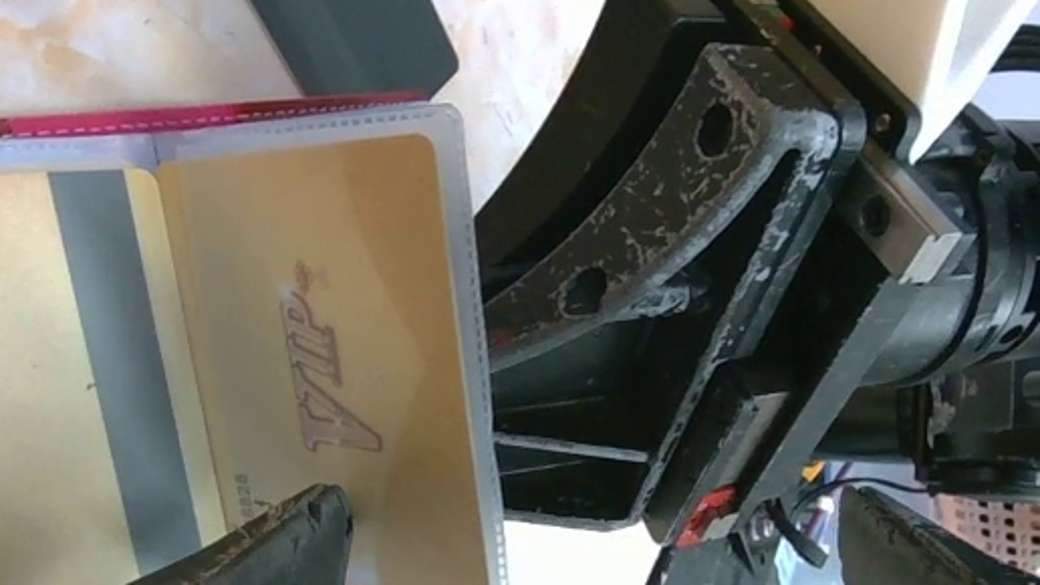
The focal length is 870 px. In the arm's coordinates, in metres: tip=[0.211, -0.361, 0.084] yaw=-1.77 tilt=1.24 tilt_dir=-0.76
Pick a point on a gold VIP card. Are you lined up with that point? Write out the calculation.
Gold VIP card: pixel (307, 394)
Where the gripper would land, going straight down: (309, 492)
Offset right in the image ≈ -0.029 m
Offset up in the image ≈ 0.019 m
Image right, in the arm's axes = (cos(yaw), sin(yaw)) = (cos(-1.77), sin(-1.77)) = (-0.198, -0.980)
Image up, in the arm's axes = (-sin(yaw), cos(yaw)) = (0.980, -0.198)
Move = offset right × image right + offset up × image up = -0.029 × (-0.198, -0.980) + 0.019 × (0.980, -0.198) = (0.024, 0.025) m
Target = tip + move = (0.211, -0.361) + (0.024, 0.025) = (0.235, -0.336) m
Distance to move = √(0.024² + 0.025²) = 0.035 m
Lined up (within 0.02 m)? 0.035 ≥ 0.02, so no
